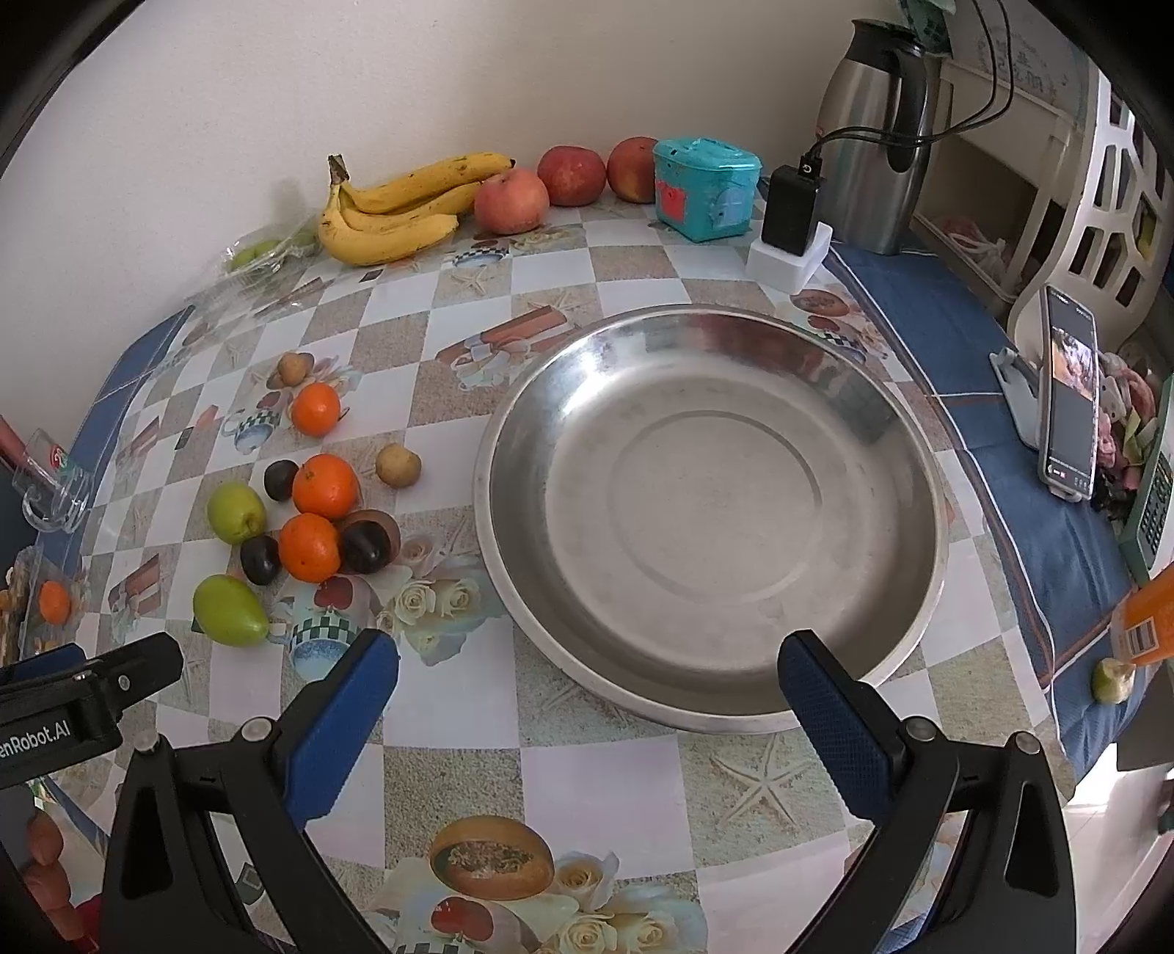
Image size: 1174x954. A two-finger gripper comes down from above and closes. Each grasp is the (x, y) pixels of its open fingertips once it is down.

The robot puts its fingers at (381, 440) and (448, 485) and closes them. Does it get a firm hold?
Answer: Yes

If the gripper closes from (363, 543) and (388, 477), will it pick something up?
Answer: No

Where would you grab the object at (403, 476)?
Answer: [[386, 517], [416, 434]]

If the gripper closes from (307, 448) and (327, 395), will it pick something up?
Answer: Yes

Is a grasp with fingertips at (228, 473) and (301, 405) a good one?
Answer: No

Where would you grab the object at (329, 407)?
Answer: [[291, 447], [354, 392]]

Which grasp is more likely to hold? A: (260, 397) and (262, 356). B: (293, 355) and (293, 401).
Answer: B

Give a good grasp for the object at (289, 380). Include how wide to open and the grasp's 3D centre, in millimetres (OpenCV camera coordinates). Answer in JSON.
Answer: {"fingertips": [[274, 398], [318, 354]], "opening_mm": 51, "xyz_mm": [-230, -103, 296]}

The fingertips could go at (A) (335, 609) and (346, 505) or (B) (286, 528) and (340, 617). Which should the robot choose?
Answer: B

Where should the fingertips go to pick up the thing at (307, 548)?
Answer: [[286, 580], [400, 523]]

